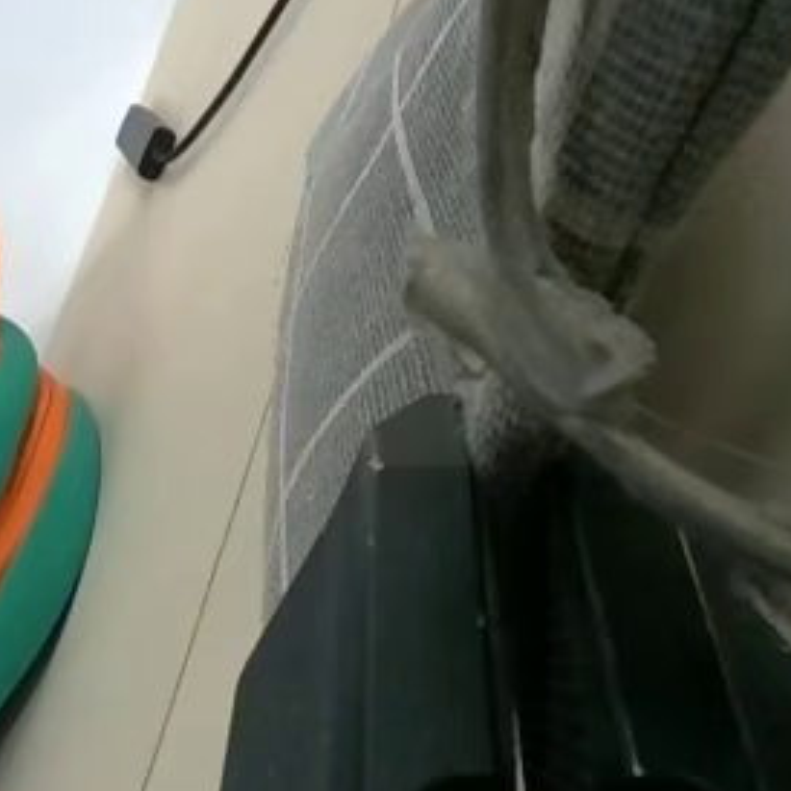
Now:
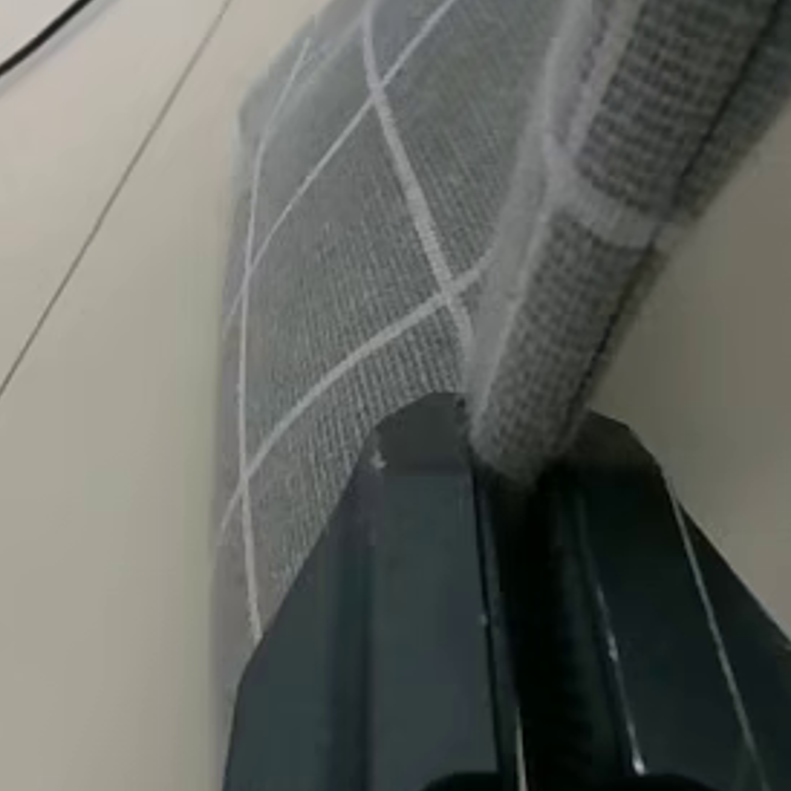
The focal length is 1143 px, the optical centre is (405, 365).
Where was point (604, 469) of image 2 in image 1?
on the gripper
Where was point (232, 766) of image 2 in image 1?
on the gripper
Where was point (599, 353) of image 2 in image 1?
on the gripper
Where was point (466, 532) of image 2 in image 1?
on the gripper
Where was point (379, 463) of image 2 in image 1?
on the gripper
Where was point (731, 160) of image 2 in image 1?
on the gripper
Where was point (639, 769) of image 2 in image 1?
on the gripper
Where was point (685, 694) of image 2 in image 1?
on the gripper
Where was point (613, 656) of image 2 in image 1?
on the gripper
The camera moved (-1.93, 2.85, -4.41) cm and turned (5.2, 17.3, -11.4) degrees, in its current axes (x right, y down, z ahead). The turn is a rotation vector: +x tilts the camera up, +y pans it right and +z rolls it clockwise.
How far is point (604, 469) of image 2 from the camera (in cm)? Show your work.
Same point in image 1: it moves with the camera, so can't triangulate
Depth ~ 7.3 cm
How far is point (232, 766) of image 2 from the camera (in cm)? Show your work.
Same point in image 1: it moves with the camera, so can't triangulate
Depth ~ 6.1 cm
